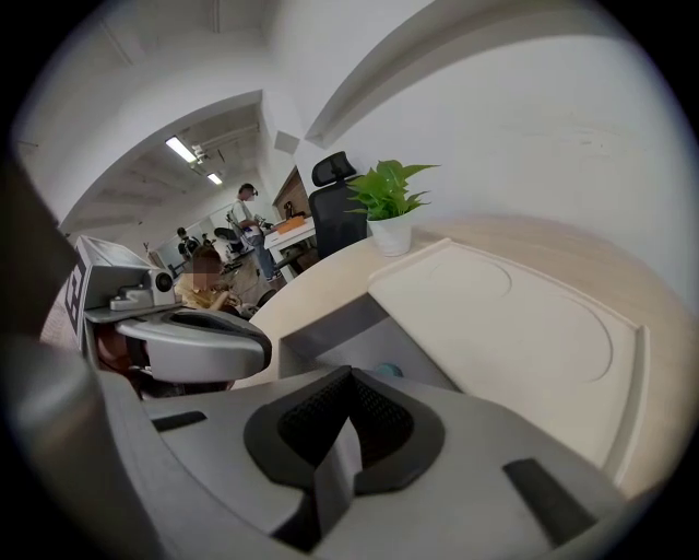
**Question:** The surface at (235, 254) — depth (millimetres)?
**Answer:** 4590 millimetres

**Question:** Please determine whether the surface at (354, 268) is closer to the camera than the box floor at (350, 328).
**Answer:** no

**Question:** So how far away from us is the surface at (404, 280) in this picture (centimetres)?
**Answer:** 17.7 centimetres

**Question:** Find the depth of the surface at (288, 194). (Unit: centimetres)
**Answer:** 320.1 centimetres

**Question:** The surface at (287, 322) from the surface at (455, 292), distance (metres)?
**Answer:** 0.281 metres

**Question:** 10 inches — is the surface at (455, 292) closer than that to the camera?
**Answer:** yes

